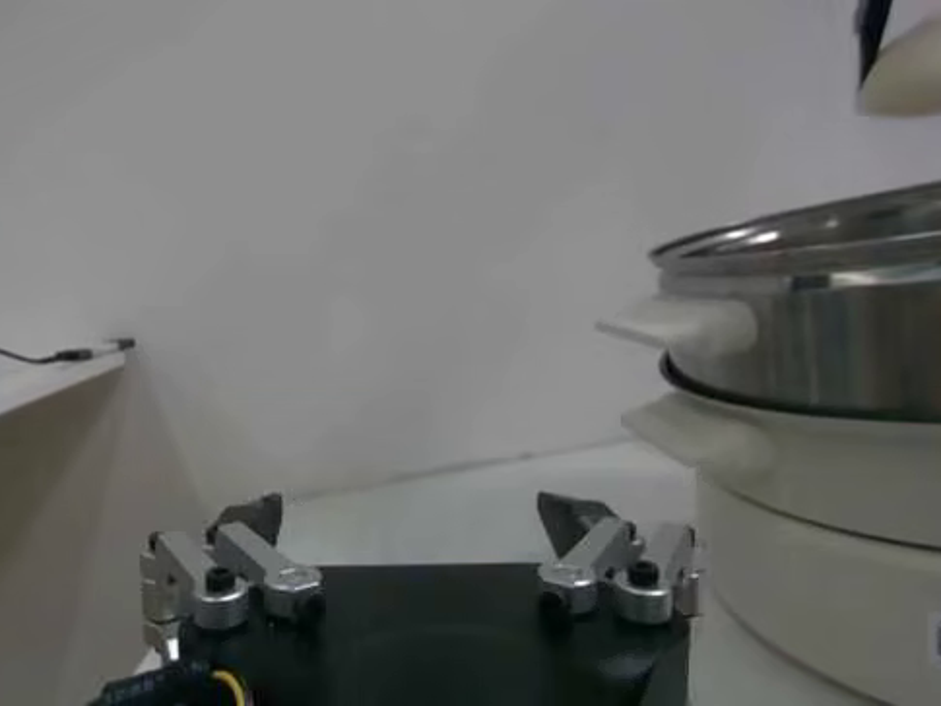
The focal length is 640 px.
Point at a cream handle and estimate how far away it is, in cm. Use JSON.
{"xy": [697, 328], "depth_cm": 29.2}
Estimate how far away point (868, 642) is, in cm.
27.7
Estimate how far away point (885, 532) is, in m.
0.262
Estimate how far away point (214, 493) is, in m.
0.743
